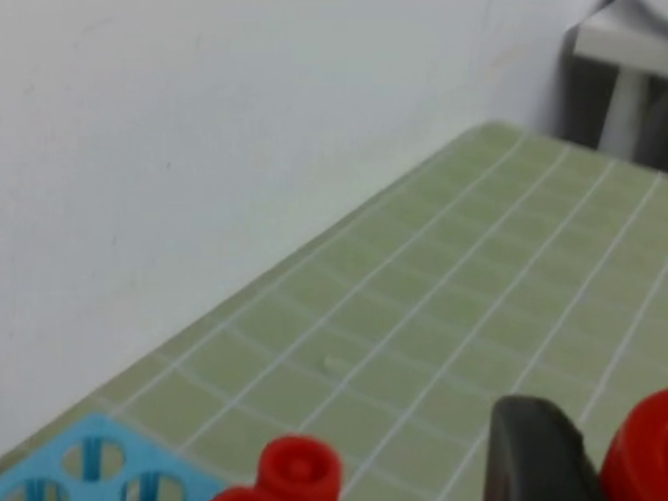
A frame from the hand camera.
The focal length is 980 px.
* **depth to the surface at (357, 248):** 67.2 cm.
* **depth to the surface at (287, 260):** 64.5 cm.
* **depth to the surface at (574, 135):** 114.1 cm.
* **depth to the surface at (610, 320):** 63.2 cm.
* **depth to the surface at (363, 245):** 67.8 cm.
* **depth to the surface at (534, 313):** 62.6 cm.
